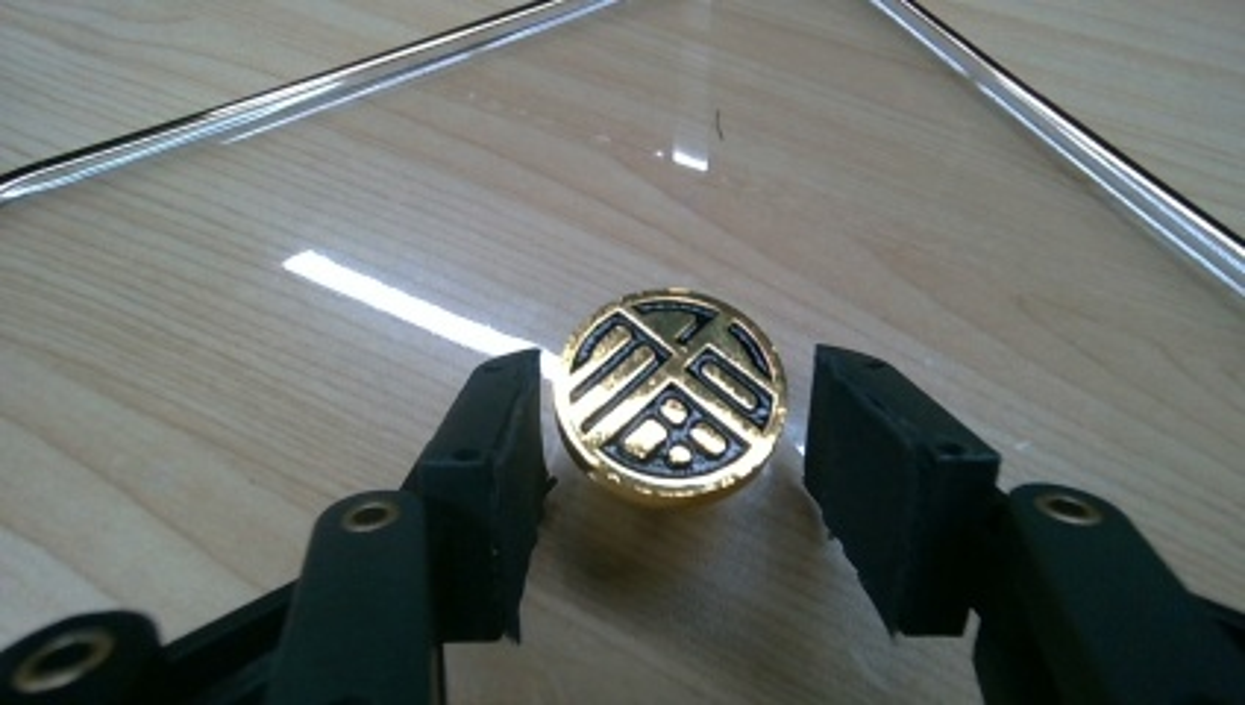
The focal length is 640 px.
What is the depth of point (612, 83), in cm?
16.4
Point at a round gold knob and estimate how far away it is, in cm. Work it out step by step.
Position in the image: (670, 383)
Edge pixels: (556, 396), (785, 396)
Size in pixels = 785 - 556 = 229 px
Physical size ≈ 3.1 cm
Depth = focal length · physical size / size in pixels = 640 · 3.1 / 229 = 8.7 cm
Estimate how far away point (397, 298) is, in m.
0.130
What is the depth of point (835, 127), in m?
0.157
